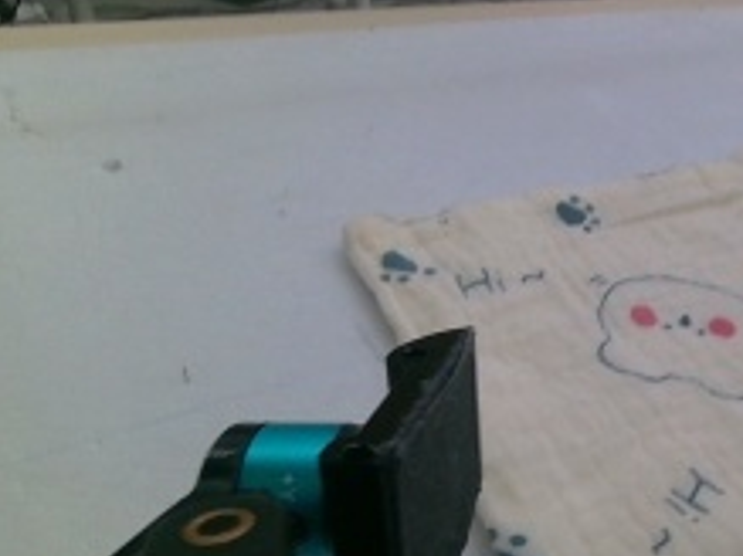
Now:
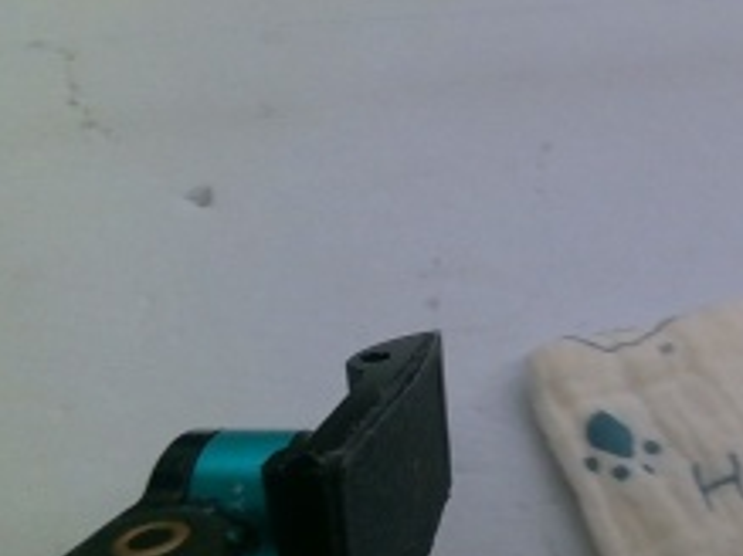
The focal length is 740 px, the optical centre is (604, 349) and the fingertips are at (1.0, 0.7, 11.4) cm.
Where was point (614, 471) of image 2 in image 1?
[399, 278]
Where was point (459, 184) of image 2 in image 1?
[303, 149]
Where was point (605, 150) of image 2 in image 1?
[411, 124]
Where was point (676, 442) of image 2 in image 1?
[446, 266]
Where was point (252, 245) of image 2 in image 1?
[150, 190]
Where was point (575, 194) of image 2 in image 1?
[386, 147]
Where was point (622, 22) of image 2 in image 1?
[433, 54]
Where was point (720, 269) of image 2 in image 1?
[489, 180]
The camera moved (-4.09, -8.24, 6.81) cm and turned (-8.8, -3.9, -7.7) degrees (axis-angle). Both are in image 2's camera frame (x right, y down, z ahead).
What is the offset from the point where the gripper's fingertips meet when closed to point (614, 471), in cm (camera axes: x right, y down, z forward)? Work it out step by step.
Match in image 1: (399, 278)
Lens distortion: small
With the camera's turn undone = (399, 278) rotated by (8.8, 3.9, 7.7) degrees = (466, 139)
Parallax in y = 139 − 471 = -332 px
Pixels from centre = 139 − 349 = -210 px
Depth = (focal length × move down − pixels from centre × move ahead) ÷ parallax = (740 × (-8.24) − (-210) × 6.81) ÷ (-332) = (-6097.6 − (-1430.1)) ÷ (-332) = -4667.5 ÷ (-332) = 14.1 cm
Right of the camera = (x − centre x) × depth ÷ focal length = (614 − 604) × 14.1 ÷ 740 = 0.2 cm
Down from the camera = (y − centre y) × depth ÷ focal length = (471 − 349) × 14.1 ÷ 740 = 2.3 cm
From the fingertips = (right, down, depth) − fingertips = (0.2, 2.3, 14.1) − (1.0, 0.7, 11.4) = (-0.8, 1.6, 2.7) cm
Between the fingers? no
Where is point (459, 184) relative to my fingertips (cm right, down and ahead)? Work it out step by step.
Match in image 1: (303, 149)
Lens distortion: small
With the camera's turn undone = (303, 149) rotated by (8.8, 3.9, 7.7) degrees = (382, -10)
Parallax in y = -10 − 184 = -194 px
Pixels from centre = -10 − 349 = -359 px
Depth = (focal length × move down − pixels from centre × move ahead) ÷ parallax = (740 × (-8.24) − (-359) × 6.81) ÷ (-194) = (-6097.6 − (-2444.79)) ÷ (-194) = -3652.81 ÷ (-194) = 18.8 cm
Right of the camera = (x − centre x) × depth ÷ focal length = (459 − 604) × 18.8 ÷ 740 = -3.7 cm
Down from the camera = (y − centre y) × depth ÷ focal length = (184 − 349) × 18.8 ÷ 740 = -4.2 cm
From the fingertips = (right, down, depth) − fingertips = (-3.7, -4.2, 18.8) − (1.0, 0.7, 11.4) = (-4.7, -4.9, 7.4) cm
Between the fingers? no
